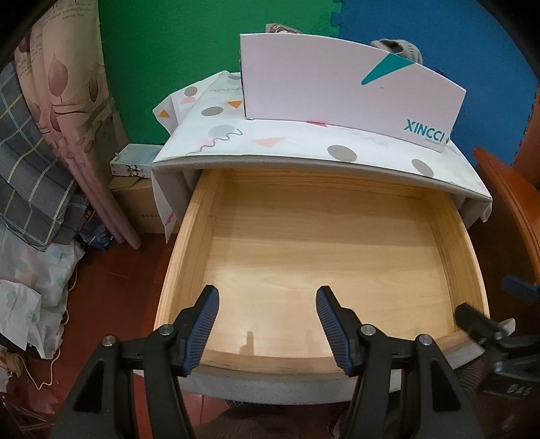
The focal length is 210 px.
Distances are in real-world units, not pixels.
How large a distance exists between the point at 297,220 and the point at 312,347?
7.06 inches

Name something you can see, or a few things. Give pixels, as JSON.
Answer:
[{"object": "floral pink curtain", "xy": [66, 94]}]

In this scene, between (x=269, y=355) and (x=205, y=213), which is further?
(x=205, y=213)

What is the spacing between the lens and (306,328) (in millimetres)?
221

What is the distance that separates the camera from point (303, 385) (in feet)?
0.330

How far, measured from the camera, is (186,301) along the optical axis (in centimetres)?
20.1

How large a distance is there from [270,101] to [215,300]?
21.4 cm

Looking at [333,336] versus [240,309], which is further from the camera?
[240,309]

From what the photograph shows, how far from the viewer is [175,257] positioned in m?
0.193

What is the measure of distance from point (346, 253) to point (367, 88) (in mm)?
215

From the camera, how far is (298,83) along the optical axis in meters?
0.181

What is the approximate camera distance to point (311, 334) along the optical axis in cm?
21.7

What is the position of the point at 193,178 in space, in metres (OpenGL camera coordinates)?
(-0.098, 0.072, -0.259)

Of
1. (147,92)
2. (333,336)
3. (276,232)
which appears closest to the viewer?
(333,336)

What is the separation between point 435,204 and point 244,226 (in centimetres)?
33.6

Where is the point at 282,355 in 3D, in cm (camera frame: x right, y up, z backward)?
(1.8, -13.8, -20.4)

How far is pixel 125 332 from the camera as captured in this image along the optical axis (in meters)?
0.474

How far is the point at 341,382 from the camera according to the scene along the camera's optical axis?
0.099 metres
